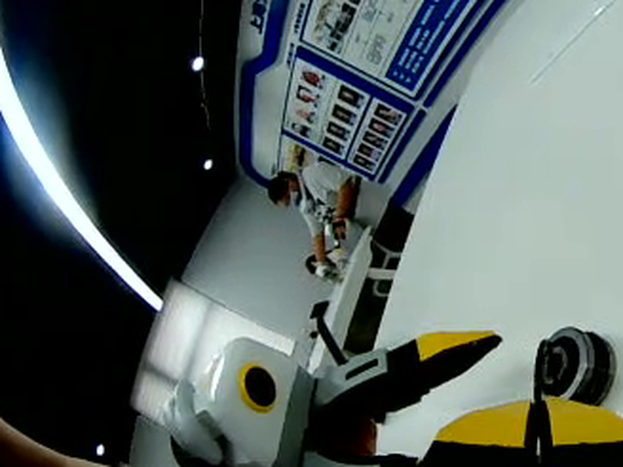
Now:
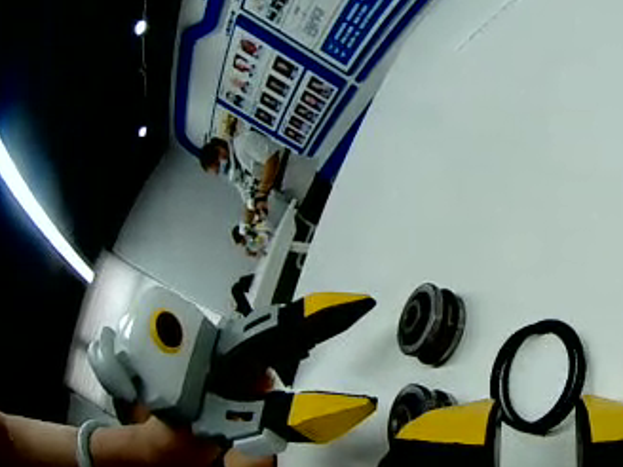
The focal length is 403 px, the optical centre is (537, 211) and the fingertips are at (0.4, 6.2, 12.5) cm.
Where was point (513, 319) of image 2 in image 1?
out of view
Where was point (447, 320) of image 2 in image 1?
[598, 367]
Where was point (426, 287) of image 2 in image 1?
[568, 332]
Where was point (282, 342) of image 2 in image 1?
[390, 388]
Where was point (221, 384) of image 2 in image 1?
[320, 438]
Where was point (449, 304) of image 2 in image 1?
[598, 349]
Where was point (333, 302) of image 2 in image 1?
[452, 343]
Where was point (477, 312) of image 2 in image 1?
out of view
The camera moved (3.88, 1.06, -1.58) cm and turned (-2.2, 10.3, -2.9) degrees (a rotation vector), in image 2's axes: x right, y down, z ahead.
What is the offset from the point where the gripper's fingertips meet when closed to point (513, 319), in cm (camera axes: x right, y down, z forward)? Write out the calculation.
Same point in image 1: out of view, so can't triangulate
Depth: about 17.7 cm
Right of the camera: about -1.1 cm
Down from the camera: about 4.9 cm
Offset = (right, down, depth) - fingertips = (-1.1, 4.9, 17.7) - (0.4, 6.2, 12.5) = (-1.5, -1.3, 5.2) cm
Would closing now pinch that exact spot? no
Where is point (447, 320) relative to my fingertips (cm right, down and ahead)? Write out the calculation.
Same point in image 1: (598, 367)
Lens distortion: too large to triangulate
Depth: about 19.7 cm
Right of the camera: about -4.6 cm
Down from the camera: about 5.6 cm
Offset = (right, down, depth) - fingertips = (-4.6, 5.6, 19.7) - (0.4, 6.2, 12.5) = (-5.0, -0.6, 7.2) cm
Would closing now pinch that exact spot? no
